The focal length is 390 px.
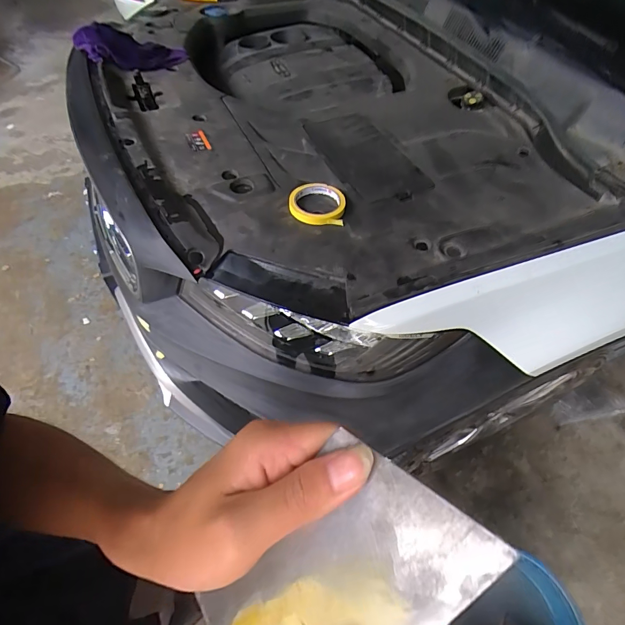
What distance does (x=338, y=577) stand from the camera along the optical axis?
157mm

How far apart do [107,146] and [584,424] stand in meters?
1.829

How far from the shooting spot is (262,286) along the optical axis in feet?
2.059

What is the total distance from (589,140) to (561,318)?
0.466 m

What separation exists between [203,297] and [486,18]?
993 mm

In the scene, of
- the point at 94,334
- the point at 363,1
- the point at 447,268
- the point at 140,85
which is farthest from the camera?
the point at 94,334

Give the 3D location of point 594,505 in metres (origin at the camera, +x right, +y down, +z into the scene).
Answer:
(0.981, 0.672, 1.342)

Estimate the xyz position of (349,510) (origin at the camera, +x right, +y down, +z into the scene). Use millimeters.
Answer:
(16, 82, 161)

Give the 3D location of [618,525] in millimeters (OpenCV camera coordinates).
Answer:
(1035, 722, 1308)

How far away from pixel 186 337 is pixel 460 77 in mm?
965

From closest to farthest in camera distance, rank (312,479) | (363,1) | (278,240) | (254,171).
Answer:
(312,479) → (278,240) → (254,171) → (363,1)

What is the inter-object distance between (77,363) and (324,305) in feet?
4.594

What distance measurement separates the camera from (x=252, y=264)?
64.3 cm

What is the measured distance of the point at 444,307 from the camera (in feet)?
1.783

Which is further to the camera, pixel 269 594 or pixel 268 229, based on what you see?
pixel 268 229

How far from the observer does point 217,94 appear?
3.490 ft

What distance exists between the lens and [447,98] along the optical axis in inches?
38.42

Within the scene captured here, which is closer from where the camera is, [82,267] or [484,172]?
[484,172]

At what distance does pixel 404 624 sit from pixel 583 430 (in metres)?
1.741

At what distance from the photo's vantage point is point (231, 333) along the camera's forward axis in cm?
70.9

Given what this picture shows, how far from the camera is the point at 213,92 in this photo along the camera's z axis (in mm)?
1089

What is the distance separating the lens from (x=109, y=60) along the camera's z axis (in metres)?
1.084
